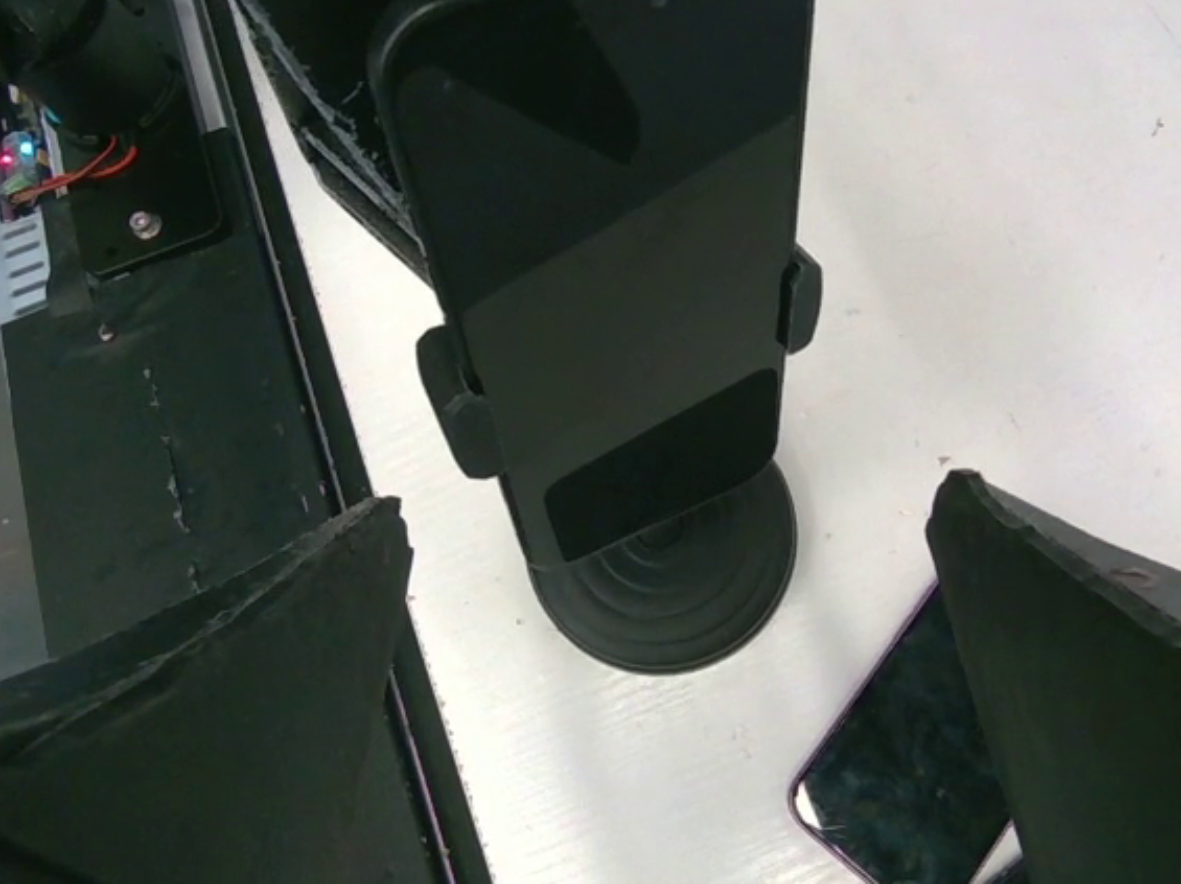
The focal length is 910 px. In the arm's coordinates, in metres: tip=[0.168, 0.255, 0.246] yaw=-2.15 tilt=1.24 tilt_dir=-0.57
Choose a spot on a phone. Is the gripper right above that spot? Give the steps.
Phone: pixel (897, 799)
Where the gripper would land: (691, 633)
Gap right in the image ~ 0.076 m
Gap up in the image ~ -0.060 m
Image right, in the arm's axes = (cos(yaw), sin(yaw)) = (cos(-2.15), sin(-2.15)) = (-0.547, -0.837)
Image up, in the arm's axes = (-sin(yaw), cos(yaw)) = (0.837, -0.547)
Move = gap right * image right + gap up * image up = 0.076 * (-0.547, -0.837) + (-0.060) * (0.837, -0.547) = (-0.092, -0.031) m
New position = tip + move = (0.168, 0.255) + (-0.092, -0.031) = (0.076, 0.224) m
Length of the move = sqrt((-0.092)**2 + (-0.031)**2) = 0.097 m
Lined up (within 0.02 m)? 0.097 >= 0.02, so no
